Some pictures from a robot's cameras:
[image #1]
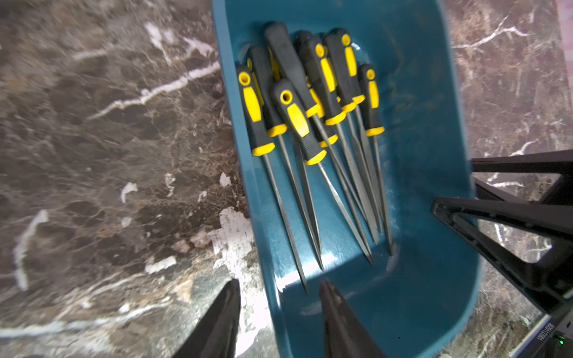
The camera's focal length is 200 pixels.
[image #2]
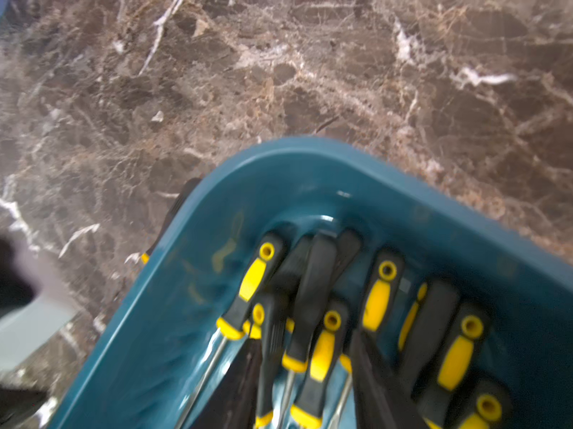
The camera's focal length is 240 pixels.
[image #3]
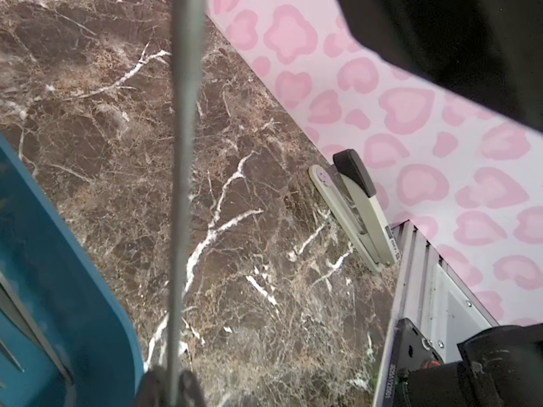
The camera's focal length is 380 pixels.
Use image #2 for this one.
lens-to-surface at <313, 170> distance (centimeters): 9.6
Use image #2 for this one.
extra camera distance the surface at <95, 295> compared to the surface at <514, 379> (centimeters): 8.4
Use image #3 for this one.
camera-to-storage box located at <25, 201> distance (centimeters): 19.5
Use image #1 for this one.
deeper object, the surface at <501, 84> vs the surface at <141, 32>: surface at <501, 84>
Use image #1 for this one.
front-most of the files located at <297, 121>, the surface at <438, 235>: files located at <297, 121>
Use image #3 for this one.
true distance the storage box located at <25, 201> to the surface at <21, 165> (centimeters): 2.0
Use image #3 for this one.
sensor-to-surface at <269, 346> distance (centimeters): 36.4
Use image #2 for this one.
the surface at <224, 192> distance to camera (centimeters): 9.8
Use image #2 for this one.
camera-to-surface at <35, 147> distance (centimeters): 22.7
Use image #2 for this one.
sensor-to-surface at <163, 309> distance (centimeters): 10.9
